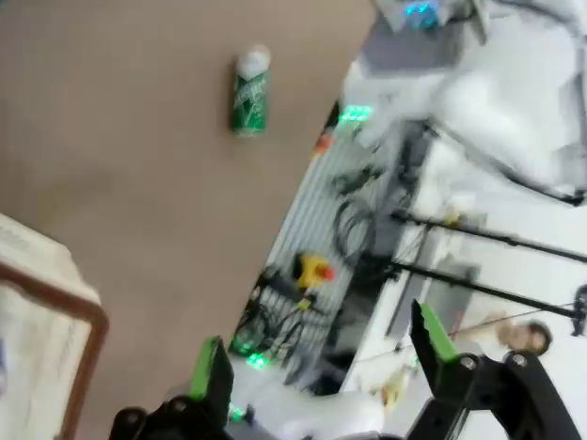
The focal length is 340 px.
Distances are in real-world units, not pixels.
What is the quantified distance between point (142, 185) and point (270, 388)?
1.567ft

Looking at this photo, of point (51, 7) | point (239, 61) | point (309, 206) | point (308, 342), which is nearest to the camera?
point (51, 7)

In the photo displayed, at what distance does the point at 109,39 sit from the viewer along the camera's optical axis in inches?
14.00

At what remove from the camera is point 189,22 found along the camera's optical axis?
431 millimetres

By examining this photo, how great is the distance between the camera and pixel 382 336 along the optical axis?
1122 mm

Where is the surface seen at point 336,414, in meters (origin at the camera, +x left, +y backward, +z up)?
(-0.078, -0.549, -0.354)

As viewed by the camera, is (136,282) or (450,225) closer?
(136,282)

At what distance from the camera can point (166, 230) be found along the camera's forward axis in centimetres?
47.2

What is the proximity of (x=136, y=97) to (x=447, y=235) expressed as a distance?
134.8cm

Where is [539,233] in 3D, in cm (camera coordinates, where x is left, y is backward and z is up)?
(-158.7, -179.9, -8.0)

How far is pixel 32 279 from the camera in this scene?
0.18 meters

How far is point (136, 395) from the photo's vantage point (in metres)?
0.47

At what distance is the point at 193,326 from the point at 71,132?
35.5cm

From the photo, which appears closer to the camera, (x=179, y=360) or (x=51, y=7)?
(x=51, y=7)

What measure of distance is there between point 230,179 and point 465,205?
1277 millimetres

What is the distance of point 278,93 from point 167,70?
21.2 cm

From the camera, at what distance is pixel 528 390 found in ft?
0.22

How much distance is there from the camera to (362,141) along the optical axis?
97.3 centimetres

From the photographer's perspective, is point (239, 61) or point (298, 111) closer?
point (239, 61)

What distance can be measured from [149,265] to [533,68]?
10.908 feet

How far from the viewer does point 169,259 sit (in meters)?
0.48

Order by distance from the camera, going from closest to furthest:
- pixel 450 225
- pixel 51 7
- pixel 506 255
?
pixel 51 7 → pixel 450 225 → pixel 506 255

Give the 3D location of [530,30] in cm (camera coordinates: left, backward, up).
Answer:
(-225.0, -231.8, 182.2)
